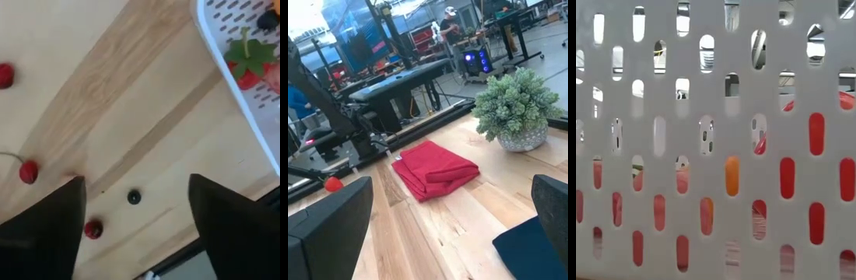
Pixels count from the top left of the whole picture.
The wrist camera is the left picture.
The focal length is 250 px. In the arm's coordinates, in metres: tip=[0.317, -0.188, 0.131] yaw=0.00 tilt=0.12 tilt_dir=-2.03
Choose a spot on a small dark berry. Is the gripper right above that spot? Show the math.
Small dark berry: pixel (133, 196)
Where the gripper would land: (132, 98)
Error right in the picture ≈ 0.004 m
Error up in the picture ≈ -0.112 m
Picture right, in the arm's axes = (cos(yaw), sin(yaw)) = (cos(0.00), sin(0.00)) = (1.000, 0.000)
Picture up, in the arm's axes = (-sin(yaw), cos(yaw)) = (0.000, 1.000)
Move = error right × picture right + error up × picture up = 0.004 × (1.000, 0.000) + (-0.112) × (0.000, 1.000) = (0.004, -0.112) m
Target = tip + move = (0.317, -0.188) + (0.004, -0.112) = (0.321, -0.300) m
Distance to move = √(0.004² + (-0.112)²) = 0.112 m
Lined up (within 0.02 m)? 0.112 ≥ 0.02, so no
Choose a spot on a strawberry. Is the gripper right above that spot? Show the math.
Strawberry: pixel (248, 66)
Where the gripper would land: (132, 98)
Error right in the picture ≈ 0.088 m
Error up in the picture ≈ 0.032 m
Picture right, in the arm's axes = (cos(yaw), sin(yaw)) = (cos(0.00), sin(0.00)) = (1.000, 0.000)
Picture up, in the arm's axes = (-sin(yaw), cos(yaw)) = (0.000, 1.000)
Move = error right × picture right + error up × picture up = 0.088 × (1.000, 0.000) + 0.032 × (0.000, 1.000) = (0.088, 0.032) m
Target = tip + move = (0.317, -0.188) + (0.088, 0.032) = (0.405, -0.156) m
Distance to move = √(0.088² + 0.032²) = 0.094 m
Lined up (within 0.02 m)? 0.094 ≥ 0.02, so no
